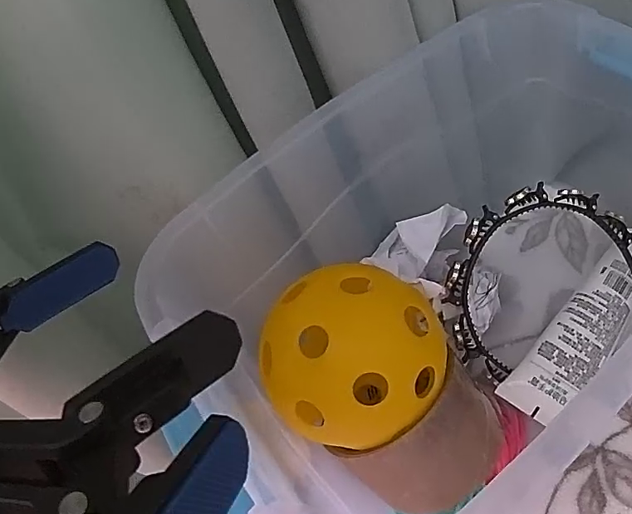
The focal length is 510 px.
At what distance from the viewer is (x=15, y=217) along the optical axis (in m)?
0.369

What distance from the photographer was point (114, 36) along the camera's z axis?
1.183ft

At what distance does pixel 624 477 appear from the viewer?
1.198 ft

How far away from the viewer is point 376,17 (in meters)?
0.395

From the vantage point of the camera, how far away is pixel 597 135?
1.136 feet
